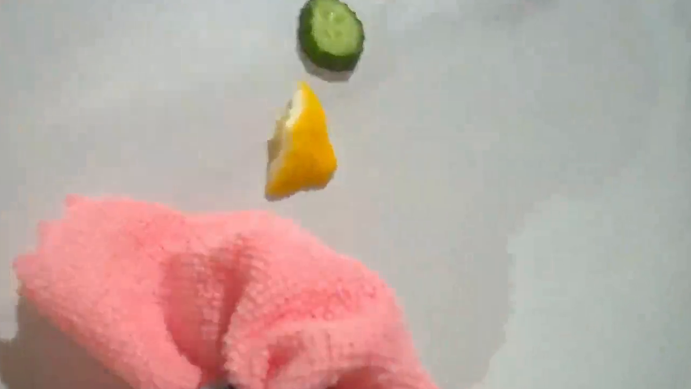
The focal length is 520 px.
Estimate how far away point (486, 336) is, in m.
0.232
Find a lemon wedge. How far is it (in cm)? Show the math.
Position in the image: (301, 146)
Edges: (300, 190), (307, 85)
Size in pixels = sqrt((307 - 300)^2 + (190 - 85)^2) = 105 px
Physical size ≈ 3.8 cm
Depth = focal length * physical size / size in pixels = 520 * 3.8 / 105 = 18.8 cm
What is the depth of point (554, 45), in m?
0.279
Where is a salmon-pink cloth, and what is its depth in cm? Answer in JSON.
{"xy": [181, 302], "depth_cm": 11.8}
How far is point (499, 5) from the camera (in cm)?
25.4
